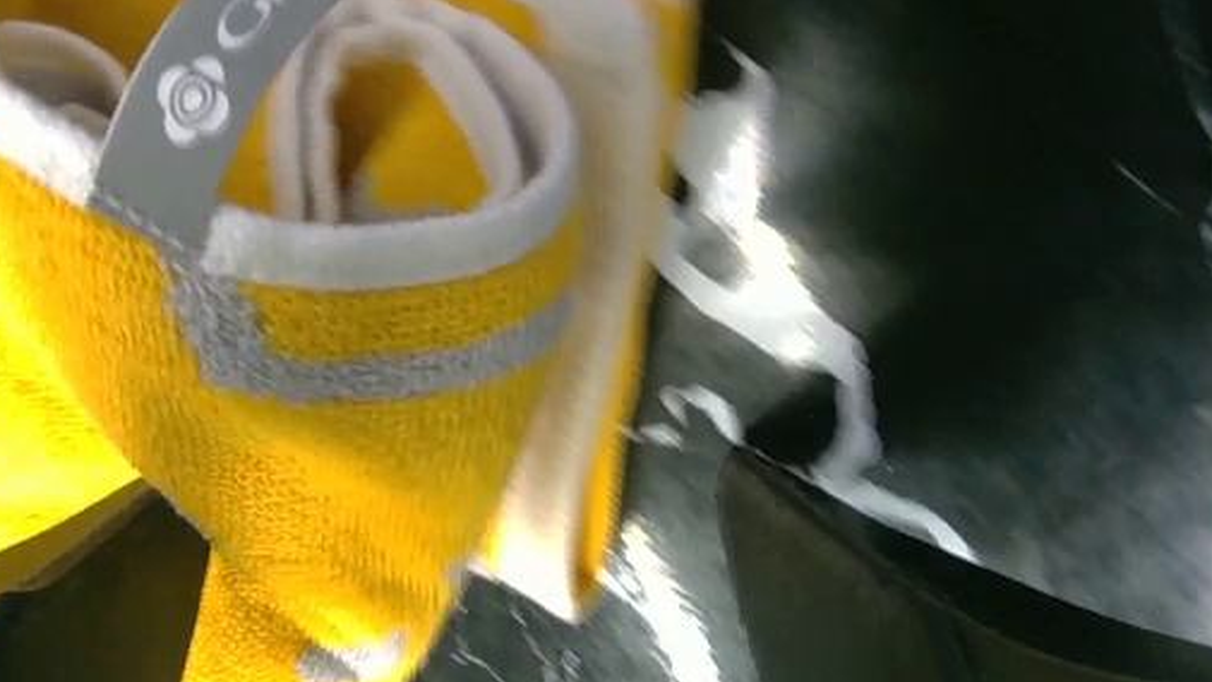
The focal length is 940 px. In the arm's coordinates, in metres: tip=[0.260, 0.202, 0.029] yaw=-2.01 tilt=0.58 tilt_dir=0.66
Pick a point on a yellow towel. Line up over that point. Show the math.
Yellow towel: at (375, 390)
Spot straight below the gripper: (466, 473)
Offset right in the picture ≈ 0.009 m, after correcting for the viewing angle (in raw pixels, the point is left of the landing spot)
Offset up in the picture ≈ 0.043 m
Picture right, in the arm's axes = (cos(yaw), sin(yaw)) = (cos(-2.01), sin(-2.01)) = (-0.425, -0.905)
Picture up, in the arm's axes = (-sin(yaw), cos(yaw)) = (0.905, -0.425)
Move = offset right × picture right + offset up × picture up = 0.009 × (-0.425, -0.905) + 0.043 × (0.905, -0.425) = (0.035, -0.026) m
Target = tip + move = (0.260, 0.202) + (0.035, -0.026) = (0.295, 0.176) m
Length of the move = √(0.035² + (-0.026)²) = 0.044 m
Lined up to begin with (within 0.02 m)? 0.044 ≥ 0.02, so no
